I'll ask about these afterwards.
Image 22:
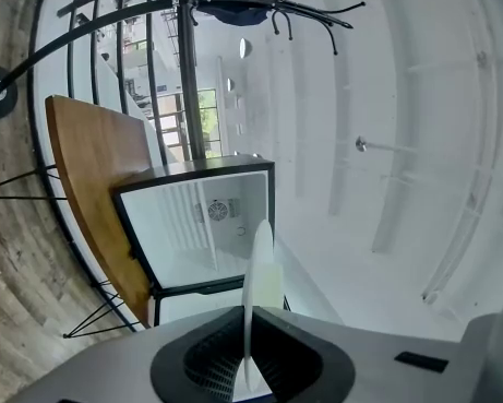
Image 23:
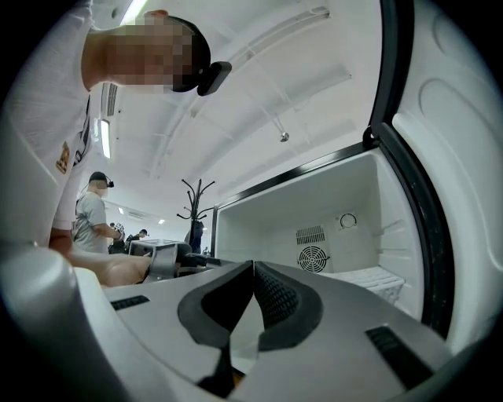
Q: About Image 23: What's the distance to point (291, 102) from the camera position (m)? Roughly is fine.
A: 2.1
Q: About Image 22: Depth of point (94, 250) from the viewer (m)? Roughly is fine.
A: 0.4
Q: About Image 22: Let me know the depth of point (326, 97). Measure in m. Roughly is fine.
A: 3.6
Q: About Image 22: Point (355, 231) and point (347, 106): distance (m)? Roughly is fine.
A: 2.7
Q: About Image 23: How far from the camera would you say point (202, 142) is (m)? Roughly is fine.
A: 3.1
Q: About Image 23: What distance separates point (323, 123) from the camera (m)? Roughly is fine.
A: 2.5
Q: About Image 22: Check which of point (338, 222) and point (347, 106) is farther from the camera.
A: point (338, 222)
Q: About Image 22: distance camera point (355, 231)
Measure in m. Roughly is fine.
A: 3.4
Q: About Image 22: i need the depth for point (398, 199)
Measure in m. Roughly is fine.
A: 2.3
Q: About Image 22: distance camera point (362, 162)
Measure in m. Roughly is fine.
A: 3.0
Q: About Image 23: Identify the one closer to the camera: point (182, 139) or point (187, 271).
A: point (187, 271)
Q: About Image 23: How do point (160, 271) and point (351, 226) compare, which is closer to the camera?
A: point (160, 271)
